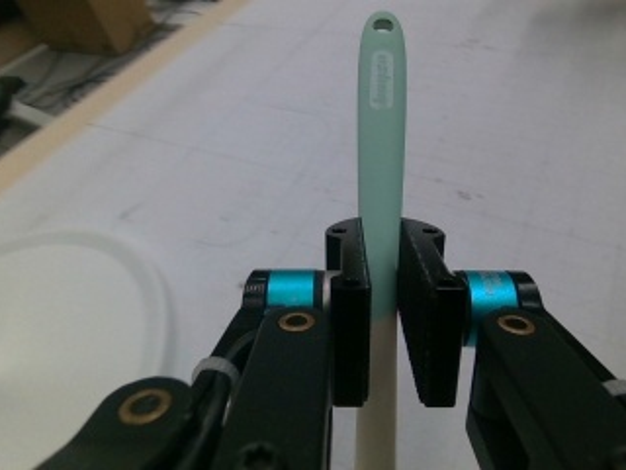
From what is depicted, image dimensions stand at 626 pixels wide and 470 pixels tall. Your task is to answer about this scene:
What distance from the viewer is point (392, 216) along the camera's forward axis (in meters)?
0.098

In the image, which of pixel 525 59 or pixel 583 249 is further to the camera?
pixel 525 59

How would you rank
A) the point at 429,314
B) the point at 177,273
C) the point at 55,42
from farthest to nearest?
the point at 55,42 > the point at 177,273 > the point at 429,314

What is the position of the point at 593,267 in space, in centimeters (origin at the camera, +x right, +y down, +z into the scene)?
(14.9, 1.7, 21.5)

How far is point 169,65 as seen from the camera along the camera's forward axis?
1.497 ft

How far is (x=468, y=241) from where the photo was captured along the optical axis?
0.787 ft

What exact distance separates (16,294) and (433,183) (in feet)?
0.867

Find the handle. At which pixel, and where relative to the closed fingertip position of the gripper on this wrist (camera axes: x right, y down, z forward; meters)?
[380,155], offset (-0.001, -0.027, -0.011)

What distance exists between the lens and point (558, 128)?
0.289m

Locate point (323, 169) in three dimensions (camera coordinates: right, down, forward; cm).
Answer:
(0.8, -4.7, 30.4)

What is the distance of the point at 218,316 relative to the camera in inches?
9.41

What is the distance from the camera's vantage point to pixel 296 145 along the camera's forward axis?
0.327m

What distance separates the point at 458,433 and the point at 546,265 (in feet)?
0.339

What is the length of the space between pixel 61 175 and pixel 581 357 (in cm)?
38.8

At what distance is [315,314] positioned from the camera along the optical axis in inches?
2.82

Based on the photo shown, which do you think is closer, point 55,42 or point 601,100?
point 601,100

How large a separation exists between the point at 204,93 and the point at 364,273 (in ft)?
1.212

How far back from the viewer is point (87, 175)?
350 millimetres
